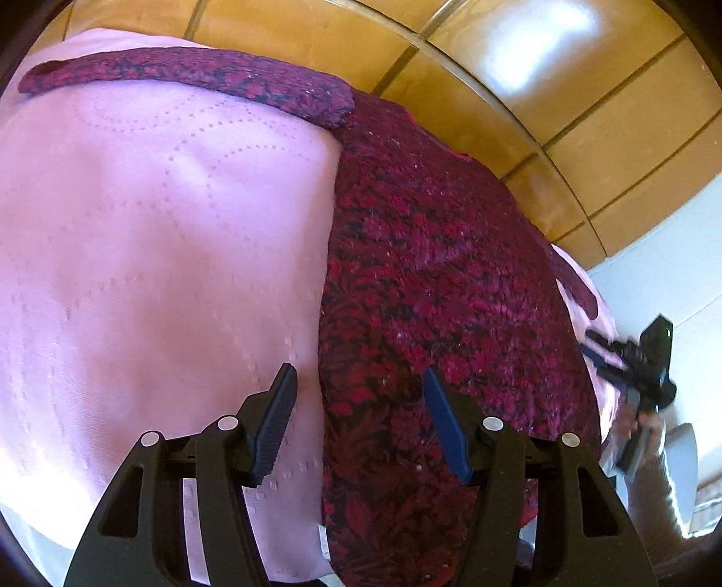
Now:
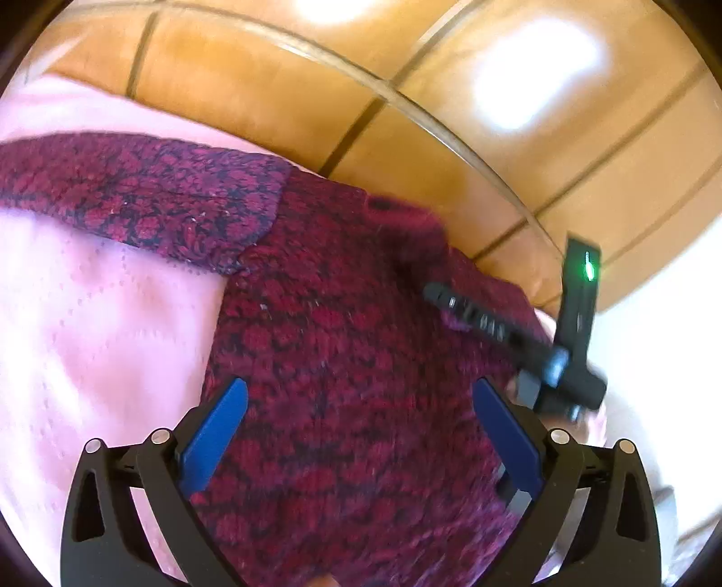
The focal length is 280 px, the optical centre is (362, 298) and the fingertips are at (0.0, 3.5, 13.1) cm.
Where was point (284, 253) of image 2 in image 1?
[369, 123]
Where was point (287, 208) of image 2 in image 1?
[360, 102]
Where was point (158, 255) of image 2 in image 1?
[278, 110]
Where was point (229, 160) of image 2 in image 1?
[308, 71]
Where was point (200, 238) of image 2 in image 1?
[316, 101]
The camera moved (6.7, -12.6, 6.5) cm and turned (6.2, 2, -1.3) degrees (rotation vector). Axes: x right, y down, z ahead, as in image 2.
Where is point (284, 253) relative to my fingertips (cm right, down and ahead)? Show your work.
Match in image 1: (369, 123)
Lens distortion: too large to triangulate
Depth by eye ≈ 22.0 cm
Right of the camera ≈ -6.4 cm
Down from the camera ≈ -3.7 cm
From the fingertips = (right, down, depth) − fingertips = (-6.4, -3.7, 22.0) − (0.0, 3.5, 13.1) = (-6.4, -7.2, 8.9) cm
If I closed now, would that point be between the fingertips? no
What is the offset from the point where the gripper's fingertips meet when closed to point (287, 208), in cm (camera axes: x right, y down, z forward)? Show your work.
Match in image 1: (360, 102)
Lens distortion: too large to triangulate
Depth by eye ≈ 25.2 cm
Right of the camera ≈ -7.2 cm
Down from the camera ≈ -8.6 cm
From the fingertips = (right, down, depth) − fingertips = (-7.2, -8.6, 25.2) − (0.0, 3.5, 13.1) = (-7.2, -12.1, 12.1) cm
If I closed now, would that point be between the fingertips? no
